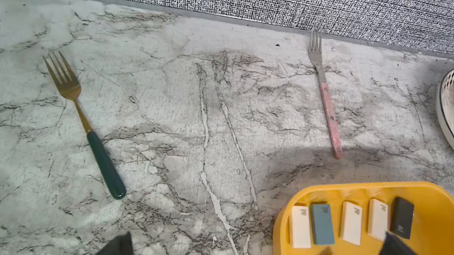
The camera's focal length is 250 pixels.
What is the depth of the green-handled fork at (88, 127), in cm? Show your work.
Real size: about 20.5 cm
Endpoints: (51, 52), (123, 196)
Size in the image = sqrt((123 - 51)^2 + (196 - 52)^2) = 161 px
Distance from the camera = focal length * real size / size in the image = 250 * 20.5 / 161 = 31.8 cm
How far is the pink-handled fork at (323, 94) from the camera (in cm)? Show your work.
Real size: about 20.8 cm
Endpoints: (311, 30), (336, 158)
Size in the image = sqrt((336 - 311)^2 + (158 - 30)^2) = 130 px
Distance from the camera = focal length * real size / size in the image = 250 * 20.8 / 130 = 40.0 cm
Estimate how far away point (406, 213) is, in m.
0.345
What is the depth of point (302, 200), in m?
0.313
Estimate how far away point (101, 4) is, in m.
0.379
